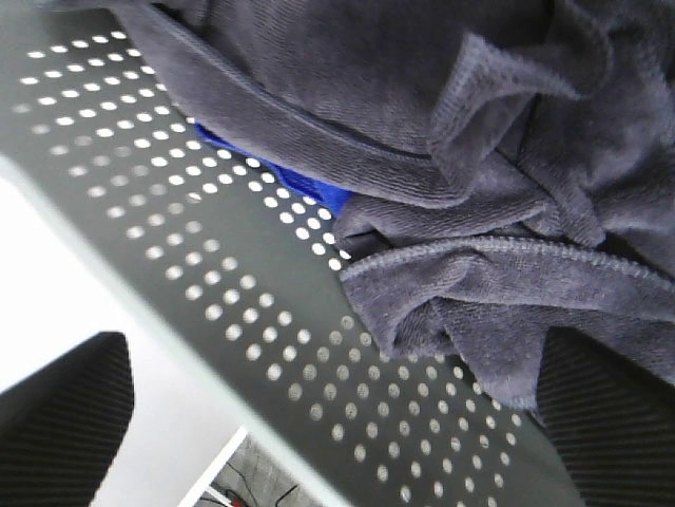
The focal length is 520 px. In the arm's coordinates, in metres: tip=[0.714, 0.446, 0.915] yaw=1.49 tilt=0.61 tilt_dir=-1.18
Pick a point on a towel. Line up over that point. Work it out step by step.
Towel: at (497, 160)
Where the gripper would land: (469, 193)
Gap right in the image: about 0.001 m
Gap up in the image: about 0.001 m
Image right, in the arm's axes = (cos(yaw), sin(yaw)) = (cos(1.49), sin(1.49)) = (0.081, 0.997)
Image up, in the arm's axes = (-sin(yaw), cos(yaw)) = (-0.997, 0.081)
Move = gap right * image right + gap up * image up = 0.001 * (0.081, 0.997) + 0.001 * (-0.997, 0.081) = (-0.001, 0.001) m
Goal = tip + move = (0.714, 0.446) + (-0.001, 0.001) = (0.713, 0.447) m
Distance to move = sqrt((-0.001)^2 + 0.001^2) = 0.001 m
Lined up to begin with (within 0.02 m)? 0.001 < 0.02, so yes
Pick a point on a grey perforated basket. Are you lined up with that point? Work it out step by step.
Grey perforated basket: at (212, 275)
Where the gripper would land: (469, 193)
Gap right in the image: about -0.076 m
Gap up in the image: about -0.035 m
Image right, in the arm's axes = (cos(yaw), sin(yaw)) = (cos(1.49), sin(1.49)) = (0.081, 0.997)
Image up, in the arm's axes = (-sin(yaw), cos(yaw)) = (-0.997, 0.081)
Move = gap right * image right + gap up * image up = -0.076 * (0.081, 0.997) + (-0.035) * (-0.997, 0.081) = (0.029, -0.079) m
Goal = tip + move = (0.714, 0.446) + (0.029, -0.079) = (0.743, 0.367) m
Distance to move = sqrt(0.029^2 + (-0.079)^2) = 0.084 m
Lined up (within 0.02 m)? 0.084 >= 0.02, so no
